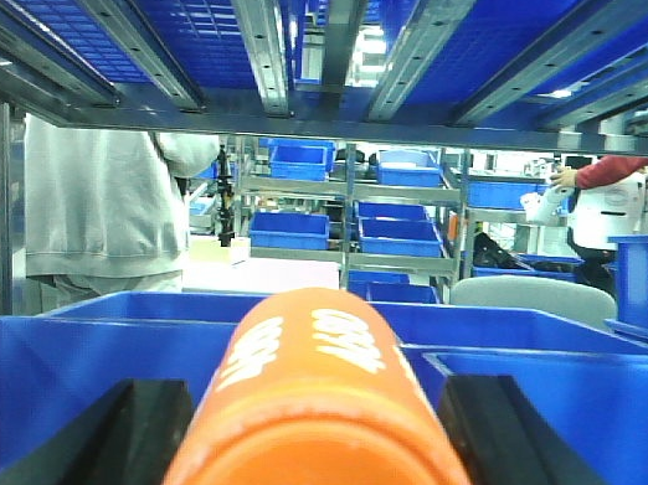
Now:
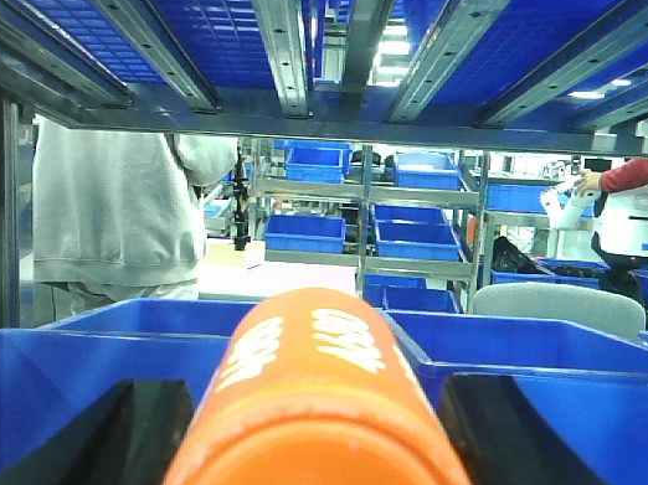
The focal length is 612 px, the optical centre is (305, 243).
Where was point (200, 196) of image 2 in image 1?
[185, 193]
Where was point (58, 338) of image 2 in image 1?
[54, 324]
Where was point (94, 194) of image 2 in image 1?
[80, 188]
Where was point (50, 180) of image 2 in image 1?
[38, 175]
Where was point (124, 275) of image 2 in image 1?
[108, 267]
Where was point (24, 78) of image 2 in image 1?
[15, 79]
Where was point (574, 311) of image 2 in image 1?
[547, 303]
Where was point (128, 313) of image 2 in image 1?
[117, 304]
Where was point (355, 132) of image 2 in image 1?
[335, 130]
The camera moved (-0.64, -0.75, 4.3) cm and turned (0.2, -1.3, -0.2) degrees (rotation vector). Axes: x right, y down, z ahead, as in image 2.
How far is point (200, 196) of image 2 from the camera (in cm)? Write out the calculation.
Match in image 1: (185, 193)
Lens distortion: small
Without the rotation = (185, 193) rotated by (-0.2, 1.3, 0.2) degrees = (200, 195)
Parallax in y = 195 - 196 = -1 px, too small to triangulate
Depth ≈ 159.6 cm
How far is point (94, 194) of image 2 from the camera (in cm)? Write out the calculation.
Match in image 1: (80, 188)
Lens distortion: small
Without the rotation = (80, 188) rotated by (-0.2, 1.3, 0.2) degrees = (96, 190)
Parallax in y = 190 - 194 = -4 px, too small to triangulate
Depth ≈ 146.2 cm
